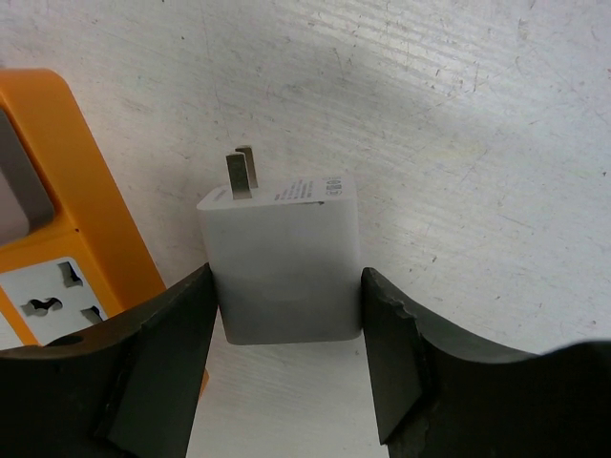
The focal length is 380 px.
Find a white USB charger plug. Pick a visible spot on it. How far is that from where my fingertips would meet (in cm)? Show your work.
Where the fingertips would meet: pixel (289, 276), depth ≈ 14.9 cm
White USB charger plug: pixel (281, 240), depth ≈ 12.4 cm
Forward = object depth - fingertip depth = 12.4 - 14.9 = -2.5 cm
Right of the fingertips ≈ -0.2 cm
Down from the fingertips ≈ -1.5 cm
Distance = √(forward² + right² + down²) = √((-2.5)² + (-0.2)² + (-1.5)²) = 2.9 cm
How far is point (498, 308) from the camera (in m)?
0.165
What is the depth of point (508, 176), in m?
0.142
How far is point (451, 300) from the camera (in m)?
0.164
